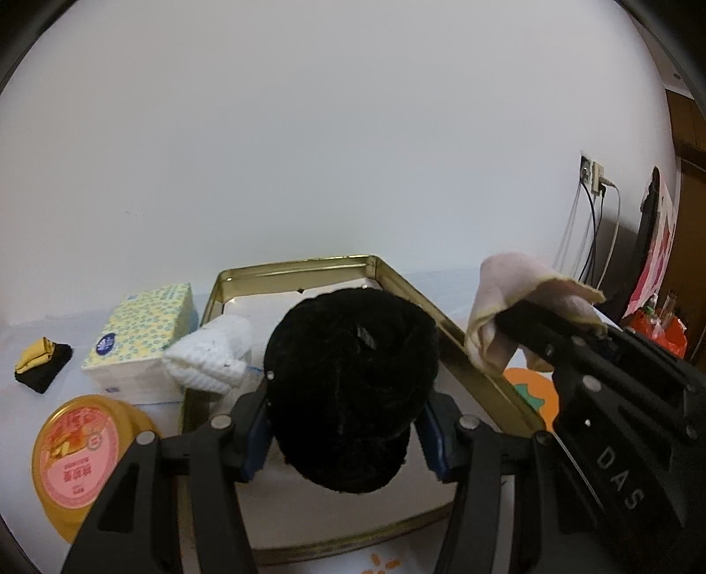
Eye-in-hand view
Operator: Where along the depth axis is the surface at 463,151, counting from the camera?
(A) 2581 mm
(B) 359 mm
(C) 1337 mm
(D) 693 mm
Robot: B
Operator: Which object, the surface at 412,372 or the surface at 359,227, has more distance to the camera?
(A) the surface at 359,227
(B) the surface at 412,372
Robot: A
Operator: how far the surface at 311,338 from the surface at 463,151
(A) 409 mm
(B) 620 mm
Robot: A
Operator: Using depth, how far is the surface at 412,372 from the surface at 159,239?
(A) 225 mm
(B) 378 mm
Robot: B
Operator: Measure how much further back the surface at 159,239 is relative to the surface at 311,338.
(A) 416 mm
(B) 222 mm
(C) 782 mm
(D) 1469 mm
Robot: B
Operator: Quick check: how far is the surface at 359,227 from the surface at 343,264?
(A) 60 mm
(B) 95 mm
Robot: A
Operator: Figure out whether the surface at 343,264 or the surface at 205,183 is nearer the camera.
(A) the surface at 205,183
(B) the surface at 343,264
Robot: A
